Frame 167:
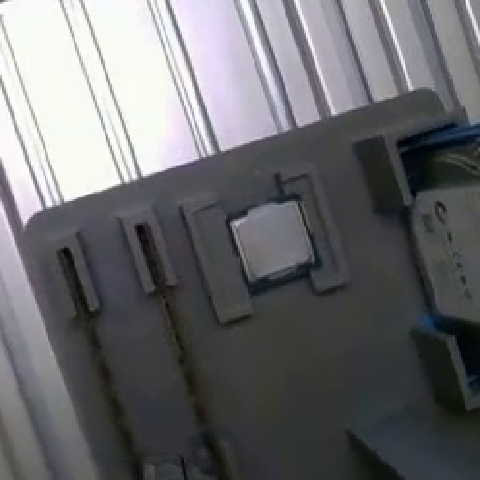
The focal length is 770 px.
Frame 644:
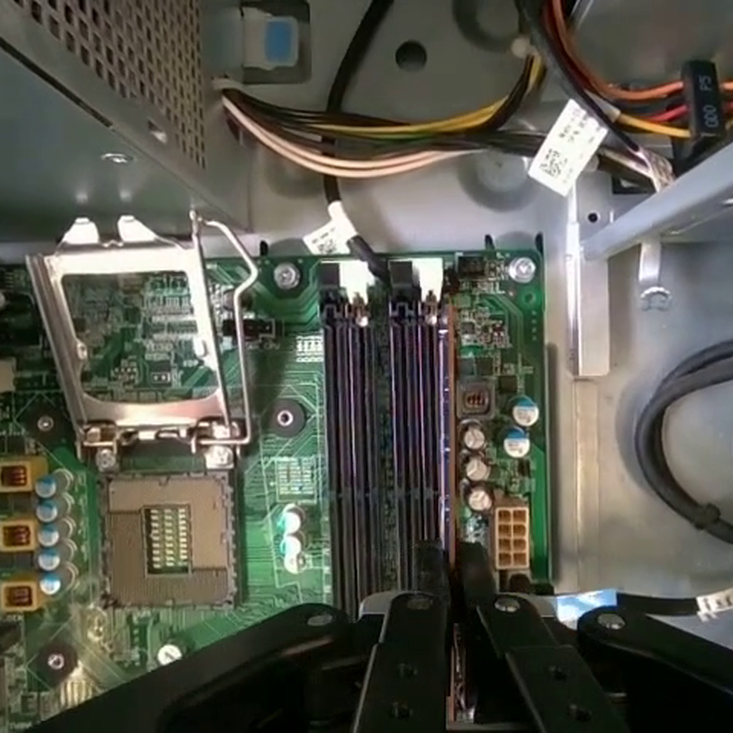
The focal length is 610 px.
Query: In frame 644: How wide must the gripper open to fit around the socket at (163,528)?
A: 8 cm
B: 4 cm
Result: B
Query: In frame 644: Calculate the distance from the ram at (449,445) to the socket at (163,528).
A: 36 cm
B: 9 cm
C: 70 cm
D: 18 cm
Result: B
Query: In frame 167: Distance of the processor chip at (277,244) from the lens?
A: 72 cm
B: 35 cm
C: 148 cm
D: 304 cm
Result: B
